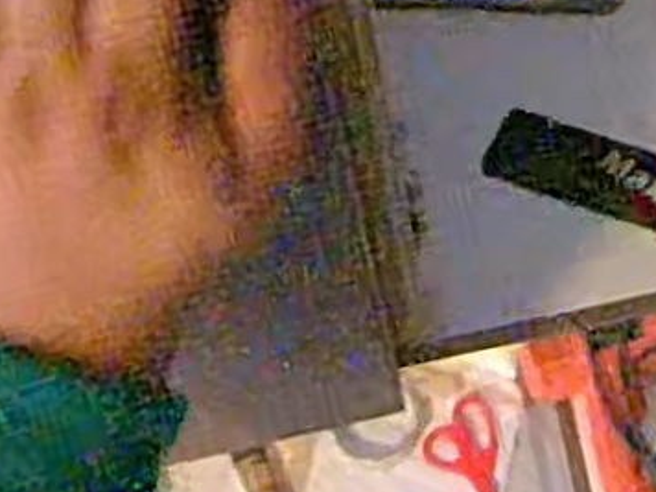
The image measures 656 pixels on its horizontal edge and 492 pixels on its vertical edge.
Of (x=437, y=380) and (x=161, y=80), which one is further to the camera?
(x=437, y=380)

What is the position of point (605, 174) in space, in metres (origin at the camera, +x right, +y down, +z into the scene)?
(0.131, -0.034, 0.616)

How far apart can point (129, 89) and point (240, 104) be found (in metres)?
0.03

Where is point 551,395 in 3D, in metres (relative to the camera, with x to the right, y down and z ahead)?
(0.202, 0.135, 1.180)

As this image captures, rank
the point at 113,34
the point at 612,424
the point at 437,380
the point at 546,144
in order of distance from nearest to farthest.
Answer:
1. the point at 113,34
2. the point at 546,144
3. the point at 612,424
4. the point at 437,380

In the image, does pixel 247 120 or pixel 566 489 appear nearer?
pixel 247 120

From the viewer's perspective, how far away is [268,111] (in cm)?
35.3

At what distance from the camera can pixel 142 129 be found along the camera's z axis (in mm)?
335

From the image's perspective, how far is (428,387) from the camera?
4.074ft

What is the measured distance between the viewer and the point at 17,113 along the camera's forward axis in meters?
0.33

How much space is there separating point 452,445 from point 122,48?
0.93 m

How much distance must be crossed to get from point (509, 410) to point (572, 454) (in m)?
0.08

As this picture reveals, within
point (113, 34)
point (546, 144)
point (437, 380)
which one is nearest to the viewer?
point (113, 34)

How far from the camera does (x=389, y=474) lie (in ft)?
3.94

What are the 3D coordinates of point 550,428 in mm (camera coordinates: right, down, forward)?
(199, 164, 1168)

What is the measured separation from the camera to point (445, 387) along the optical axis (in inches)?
48.80

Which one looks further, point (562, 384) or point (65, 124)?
point (562, 384)

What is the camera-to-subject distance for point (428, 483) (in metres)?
1.19

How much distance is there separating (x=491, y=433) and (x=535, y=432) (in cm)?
4.4

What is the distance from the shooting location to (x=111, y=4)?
0.32 m

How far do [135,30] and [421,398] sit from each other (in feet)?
3.10

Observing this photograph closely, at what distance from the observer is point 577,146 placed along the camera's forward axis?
62.1 centimetres

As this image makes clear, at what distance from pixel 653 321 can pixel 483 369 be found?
0.591ft
